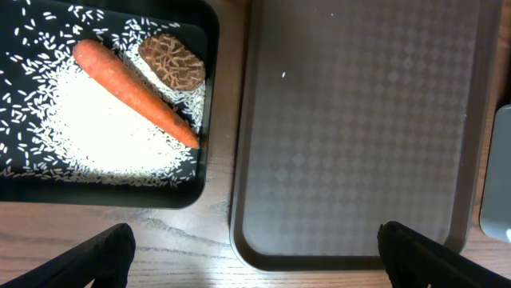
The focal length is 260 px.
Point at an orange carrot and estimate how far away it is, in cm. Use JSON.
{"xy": [100, 63], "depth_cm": 22.1}
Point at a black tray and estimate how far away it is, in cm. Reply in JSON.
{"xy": [93, 195], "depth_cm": 24.7}
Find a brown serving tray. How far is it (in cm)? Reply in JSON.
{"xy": [370, 69], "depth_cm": 29.8}
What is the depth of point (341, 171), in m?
0.300
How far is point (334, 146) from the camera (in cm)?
29.6
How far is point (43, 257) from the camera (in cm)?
25.3
